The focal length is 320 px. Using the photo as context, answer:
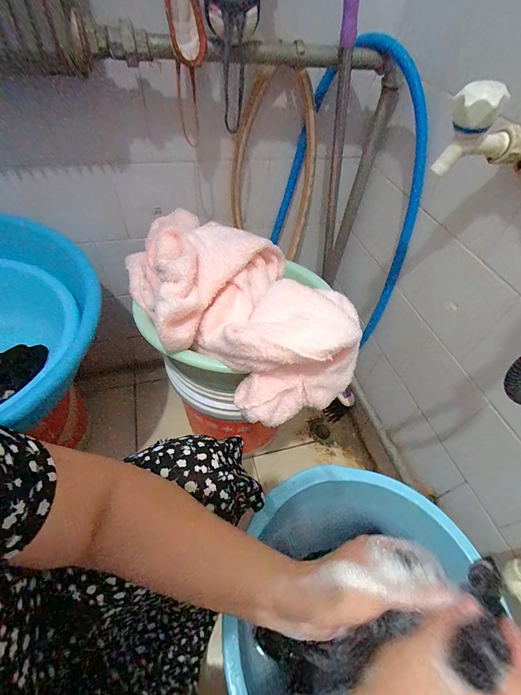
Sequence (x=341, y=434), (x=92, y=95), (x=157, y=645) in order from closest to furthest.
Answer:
1. (x=157, y=645)
2. (x=92, y=95)
3. (x=341, y=434)

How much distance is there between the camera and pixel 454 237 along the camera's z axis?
0.506 m

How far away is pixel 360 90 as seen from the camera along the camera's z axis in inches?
21.10

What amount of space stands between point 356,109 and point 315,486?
63.3 cm

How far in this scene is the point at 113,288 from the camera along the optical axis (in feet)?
2.533

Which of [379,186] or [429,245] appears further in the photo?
[379,186]

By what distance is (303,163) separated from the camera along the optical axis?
64.9 centimetres

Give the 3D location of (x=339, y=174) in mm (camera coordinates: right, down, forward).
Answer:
(162, -354, 661)

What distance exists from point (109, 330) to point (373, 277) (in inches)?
26.24

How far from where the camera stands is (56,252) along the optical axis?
59.5cm

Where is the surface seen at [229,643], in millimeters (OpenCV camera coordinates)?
(-35, 342, 374)

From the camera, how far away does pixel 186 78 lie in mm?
453

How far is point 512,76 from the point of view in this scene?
0.531 metres

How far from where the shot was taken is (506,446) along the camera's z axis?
1.589 ft

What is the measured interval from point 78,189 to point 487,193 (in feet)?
2.328

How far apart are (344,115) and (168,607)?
32.96 inches

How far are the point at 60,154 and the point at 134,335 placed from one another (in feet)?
1.457

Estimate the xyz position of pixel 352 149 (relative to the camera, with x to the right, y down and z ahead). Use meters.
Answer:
(0.178, -0.384, 0.626)

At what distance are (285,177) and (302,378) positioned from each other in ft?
1.516

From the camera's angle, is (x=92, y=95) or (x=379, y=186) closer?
(x=92, y=95)

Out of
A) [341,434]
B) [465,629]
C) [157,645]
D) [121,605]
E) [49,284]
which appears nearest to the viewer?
[465,629]

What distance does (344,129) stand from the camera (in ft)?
1.934

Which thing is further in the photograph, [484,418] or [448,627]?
[484,418]
